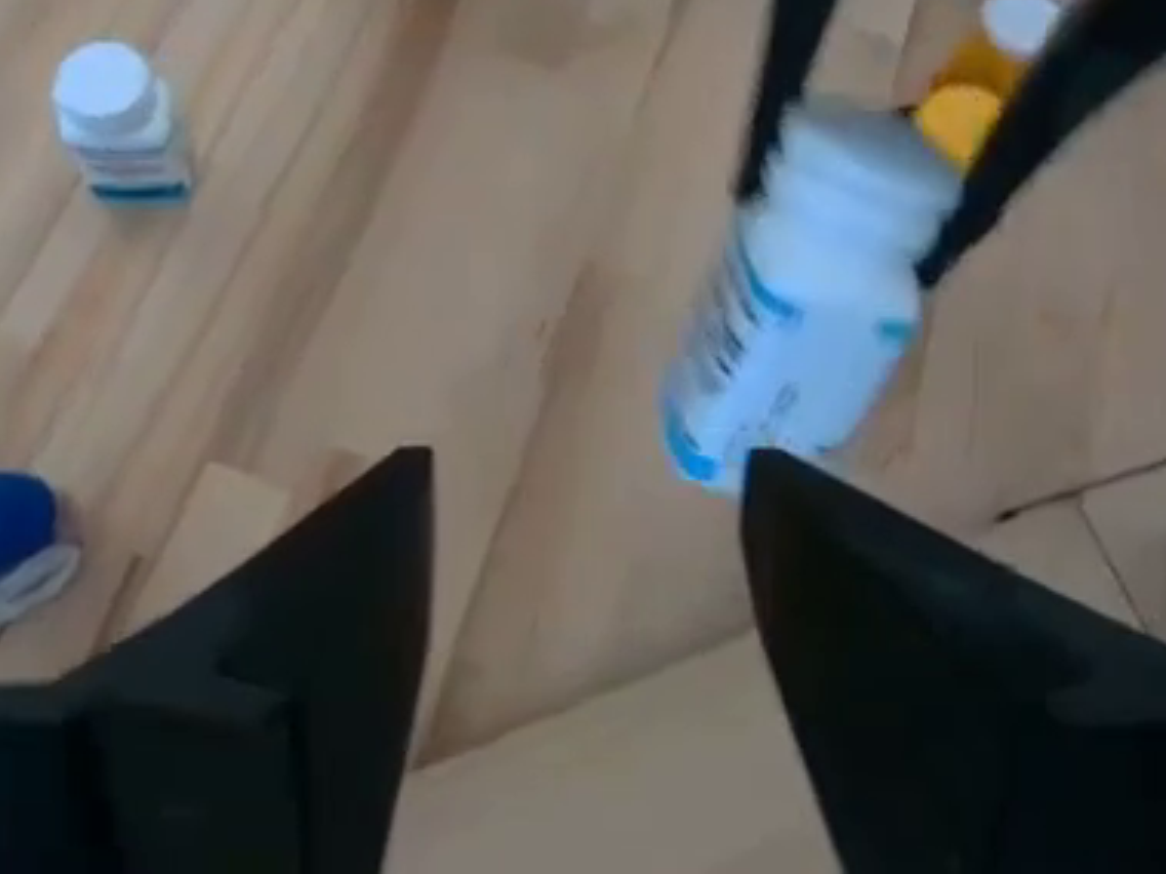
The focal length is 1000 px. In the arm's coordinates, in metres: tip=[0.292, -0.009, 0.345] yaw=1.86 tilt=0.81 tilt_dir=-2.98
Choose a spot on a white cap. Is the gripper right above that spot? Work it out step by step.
White cap: at (106, 78)
Going straight down, the gripper lands at: (425, 733)
Gap right in the picture: about -0.154 m
Gap up in the picture: about 0.254 m
Picture right, in the arm's axes = (cos(yaw), sin(yaw)) = (cos(1.86), sin(1.86)) = (-0.285, 0.958)
Picture up, in the arm's axes = (-sin(yaw), cos(yaw)) = (-0.958, -0.285)
Move = gap right * picture right + gap up * picture up = -0.154 * (-0.285, 0.958) + 0.254 * (-0.958, -0.285) = (-0.199, -0.220) m
New position = tip + move = (0.292, -0.009) + (-0.199, -0.220) = (0.093, -0.229) m
Distance to move = sqrt((-0.199)^2 + (-0.220)^2) = 0.297 m
Lined up (within 0.02 m)? 0.297 >= 0.02, so no
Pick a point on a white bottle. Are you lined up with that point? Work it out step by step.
White bottle: at (807, 309)
Going straight down, the gripper lands at: (425, 733)
Gap right in the picture: about 0.063 m
Gap up in the picture: about 0.066 m
Picture right, in the arm's axes = (cos(yaw), sin(yaw)) = (cos(1.86), sin(1.86)) = (-0.285, 0.958)
Picture up, in the arm's axes = (-sin(yaw), cos(yaw)) = (-0.958, -0.285)
Move = gap right * picture right + gap up * picture up = 0.063 * (-0.285, 0.958) + 0.066 * (-0.958, -0.285) = (-0.081, 0.042) m
New position = tip + move = (0.292, -0.009) + (-0.081, 0.042) = (0.211, 0.033) m
Distance to move = sqrt((-0.081)^2 + 0.042^2) = 0.091 m
Lined up (within 0.02 m)? 0.091 >= 0.02, so no
